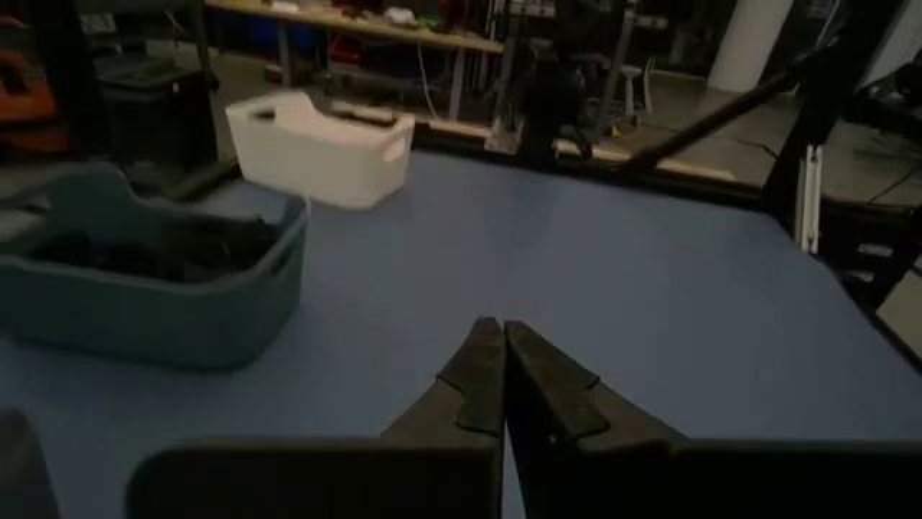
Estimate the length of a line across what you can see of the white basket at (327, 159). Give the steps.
Actual span ≈ 20.4 cm
Edge pixels: (231, 129), (405, 168)
Apparent span = √((405 − 231)² + (168 − 129)²) = 178 px
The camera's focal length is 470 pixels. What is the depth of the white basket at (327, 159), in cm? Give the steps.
Depth = focal length × actual span ÷ apparent span = 470 × 20.4 ÷ 178 = 53.9 cm
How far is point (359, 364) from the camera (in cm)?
34.0
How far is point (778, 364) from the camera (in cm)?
39.5
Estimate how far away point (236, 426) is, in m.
0.28
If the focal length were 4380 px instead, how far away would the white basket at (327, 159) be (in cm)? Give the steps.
Depth = focal length × actual span ÷ apparent span = 4380 × 20.4 ÷ 178 = 502.0 cm
